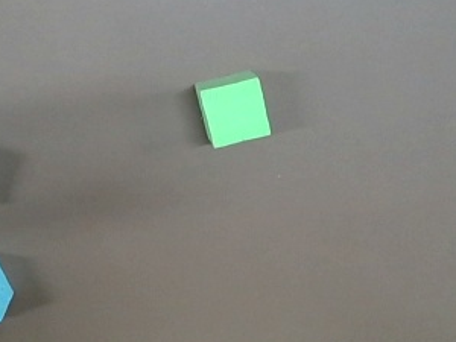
Query: In this image, is the teal block at <233, 99> narrower than 10 centimetres?
Result: Yes.
Query: Checking: how far is the teal block at <233, 99> from my camera right now?
Result: Looks like 57.1 centimetres.
